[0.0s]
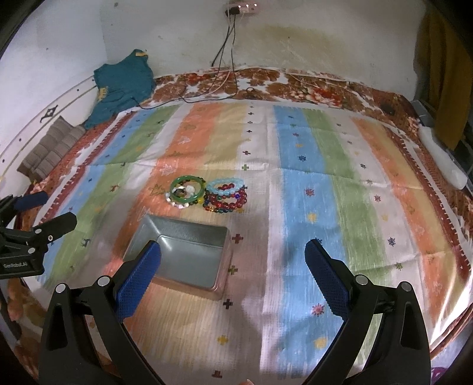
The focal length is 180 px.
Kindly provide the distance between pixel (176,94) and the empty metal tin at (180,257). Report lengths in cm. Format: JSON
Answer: {"result_cm": 80.2}
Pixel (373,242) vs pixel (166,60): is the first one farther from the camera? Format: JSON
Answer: {"result": false}
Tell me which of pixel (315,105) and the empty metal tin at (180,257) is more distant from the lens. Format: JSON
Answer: {"result": "pixel (315,105)"}
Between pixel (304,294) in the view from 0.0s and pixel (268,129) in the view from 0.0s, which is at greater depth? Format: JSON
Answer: {"result": "pixel (268,129) in the view from 0.0s"}
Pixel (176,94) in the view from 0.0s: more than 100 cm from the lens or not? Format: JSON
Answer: {"result": false}
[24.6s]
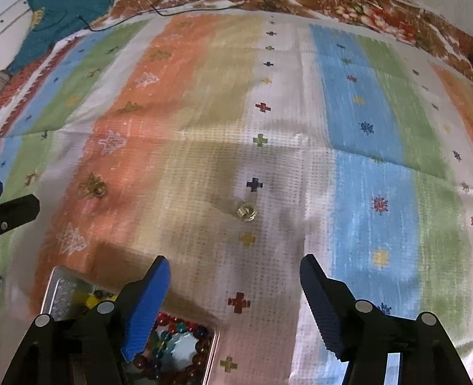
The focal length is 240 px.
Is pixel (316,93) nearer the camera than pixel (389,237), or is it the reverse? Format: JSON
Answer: {"result": "pixel (389,237)"}
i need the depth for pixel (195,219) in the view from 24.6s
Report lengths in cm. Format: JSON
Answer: {"result_cm": 23.2}
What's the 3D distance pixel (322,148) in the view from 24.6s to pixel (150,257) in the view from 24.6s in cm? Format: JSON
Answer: {"result_cm": 21.6}
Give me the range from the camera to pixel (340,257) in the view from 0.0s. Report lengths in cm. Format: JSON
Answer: {"result_cm": 26.7}
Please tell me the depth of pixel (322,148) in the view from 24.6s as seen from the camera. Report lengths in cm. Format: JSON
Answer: {"result_cm": 25.4}
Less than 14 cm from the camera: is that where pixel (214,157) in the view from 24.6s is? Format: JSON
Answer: {"result": false}
